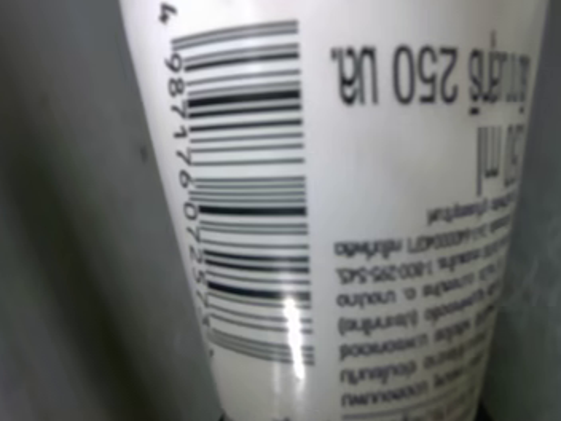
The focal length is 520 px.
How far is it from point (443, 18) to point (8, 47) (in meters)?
0.09

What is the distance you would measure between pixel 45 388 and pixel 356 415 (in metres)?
0.08

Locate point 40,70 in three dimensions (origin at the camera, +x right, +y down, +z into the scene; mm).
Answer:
(-45, -27, 103)

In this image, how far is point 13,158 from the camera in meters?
0.11

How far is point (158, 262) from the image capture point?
10.6 cm

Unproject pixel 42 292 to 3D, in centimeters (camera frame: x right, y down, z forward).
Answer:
(-4.8, 1.6, 11.3)

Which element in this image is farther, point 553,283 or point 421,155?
point 553,283

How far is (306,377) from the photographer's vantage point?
62mm

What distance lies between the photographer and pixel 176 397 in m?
0.11

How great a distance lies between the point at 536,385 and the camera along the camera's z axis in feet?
0.31

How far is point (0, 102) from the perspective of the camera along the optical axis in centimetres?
10.6

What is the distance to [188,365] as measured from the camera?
4.30 inches

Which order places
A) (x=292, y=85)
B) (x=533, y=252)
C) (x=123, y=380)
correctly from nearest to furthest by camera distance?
(x=292, y=85) < (x=533, y=252) < (x=123, y=380)

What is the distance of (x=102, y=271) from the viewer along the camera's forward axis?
10.9cm

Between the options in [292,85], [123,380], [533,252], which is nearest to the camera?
[292,85]

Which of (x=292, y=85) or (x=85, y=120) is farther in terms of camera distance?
(x=85, y=120)

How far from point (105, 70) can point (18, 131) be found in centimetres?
2.2

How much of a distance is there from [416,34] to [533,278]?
0.06 meters

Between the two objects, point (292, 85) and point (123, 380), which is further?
point (123, 380)

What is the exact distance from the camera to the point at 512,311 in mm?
94

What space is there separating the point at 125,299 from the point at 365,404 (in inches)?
2.49

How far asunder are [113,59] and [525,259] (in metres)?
0.09

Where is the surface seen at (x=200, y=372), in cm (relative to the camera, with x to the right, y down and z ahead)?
(-1.6, 3.3, 10.9)
